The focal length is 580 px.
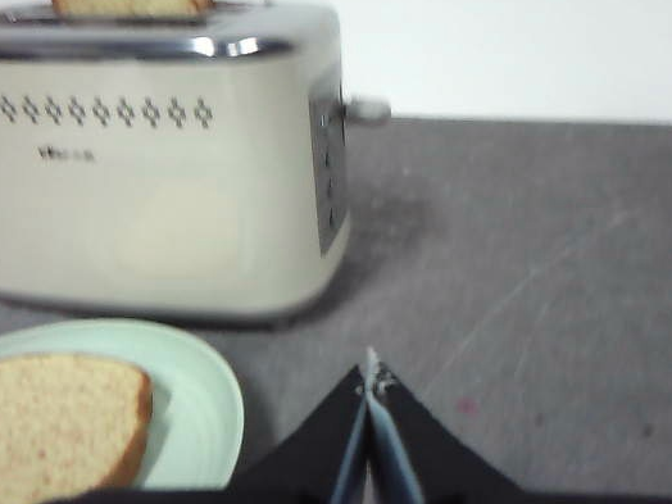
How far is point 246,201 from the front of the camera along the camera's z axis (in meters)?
0.320

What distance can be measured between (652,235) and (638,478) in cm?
25.4

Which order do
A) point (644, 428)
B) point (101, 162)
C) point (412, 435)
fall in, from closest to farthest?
point (412, 435)
point (644, 428)
point (101, 162)

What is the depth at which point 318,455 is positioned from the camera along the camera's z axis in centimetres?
8.8

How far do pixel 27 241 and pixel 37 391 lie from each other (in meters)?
0.102

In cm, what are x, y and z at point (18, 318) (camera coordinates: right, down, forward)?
(-21.1, 4.5, 39.9)

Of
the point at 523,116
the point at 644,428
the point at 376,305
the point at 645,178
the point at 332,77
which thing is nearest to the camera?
the point at 644,428

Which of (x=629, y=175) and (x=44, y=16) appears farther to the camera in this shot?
(x=629, y=175)

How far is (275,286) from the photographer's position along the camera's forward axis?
0.349 meters

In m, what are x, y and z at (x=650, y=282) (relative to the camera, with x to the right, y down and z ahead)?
(0.220, 0.022, 0.394)

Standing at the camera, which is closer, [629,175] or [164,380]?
[164,380]

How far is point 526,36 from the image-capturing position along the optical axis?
68.1 centimetres

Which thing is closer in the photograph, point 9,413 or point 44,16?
point 9,413

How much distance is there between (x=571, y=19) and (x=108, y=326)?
597 mm

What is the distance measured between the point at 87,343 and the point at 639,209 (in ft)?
1.450

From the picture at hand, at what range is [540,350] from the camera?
34.1 cm

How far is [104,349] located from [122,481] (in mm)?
96

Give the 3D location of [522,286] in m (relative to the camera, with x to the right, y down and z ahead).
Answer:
(0.132, 0.024, 0.401)

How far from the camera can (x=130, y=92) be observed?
29.6 cm

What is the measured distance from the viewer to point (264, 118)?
0.300 m

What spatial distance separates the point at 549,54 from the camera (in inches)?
26.93

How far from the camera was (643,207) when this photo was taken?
1.628 ft

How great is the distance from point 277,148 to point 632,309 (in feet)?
0.822
